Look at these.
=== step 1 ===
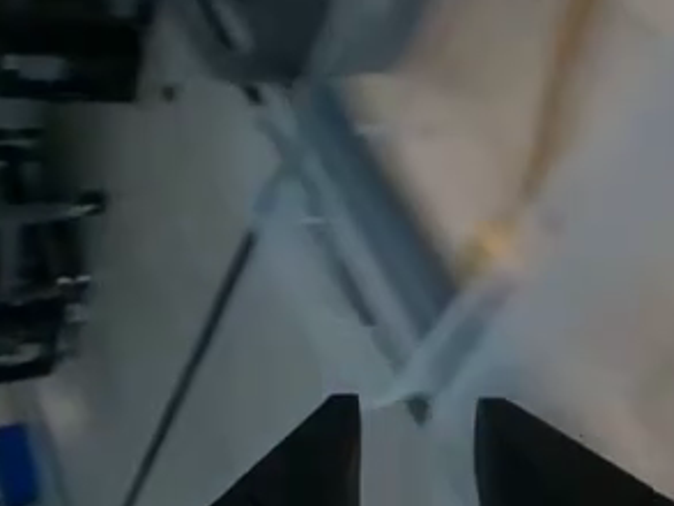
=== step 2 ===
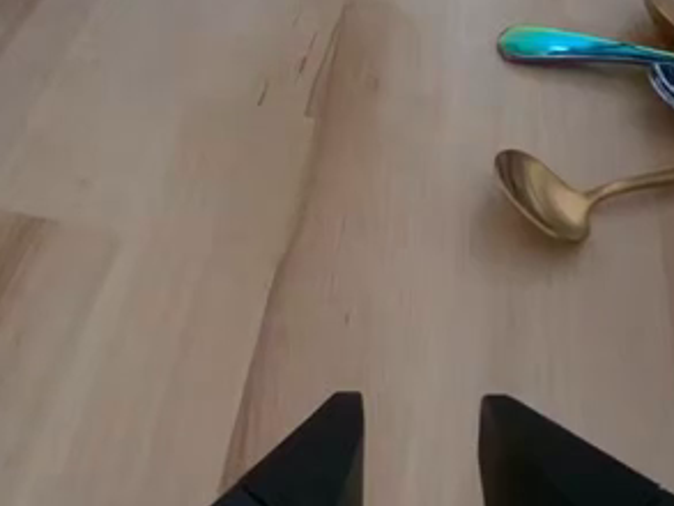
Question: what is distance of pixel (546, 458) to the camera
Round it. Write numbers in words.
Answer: eight centimetres

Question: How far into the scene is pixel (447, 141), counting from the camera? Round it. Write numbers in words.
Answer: twenty-seven centimetres

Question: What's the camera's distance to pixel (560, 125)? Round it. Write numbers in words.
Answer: twenty-eight centimetres

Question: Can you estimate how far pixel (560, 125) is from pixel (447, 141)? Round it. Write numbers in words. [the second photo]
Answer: five centimetres

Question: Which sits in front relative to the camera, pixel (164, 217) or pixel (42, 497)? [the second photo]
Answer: pixel (42, 497)

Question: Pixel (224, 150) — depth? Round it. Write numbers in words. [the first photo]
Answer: two hundred forty-five centimetres

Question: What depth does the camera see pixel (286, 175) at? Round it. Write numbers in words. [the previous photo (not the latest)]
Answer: thirty-two centimetres

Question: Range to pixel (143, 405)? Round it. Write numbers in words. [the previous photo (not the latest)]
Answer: three hundred thirty centimetres

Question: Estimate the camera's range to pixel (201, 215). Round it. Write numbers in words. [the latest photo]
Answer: twenty-four centimetres

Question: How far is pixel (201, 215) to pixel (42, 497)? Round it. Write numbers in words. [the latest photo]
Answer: ten centimetres

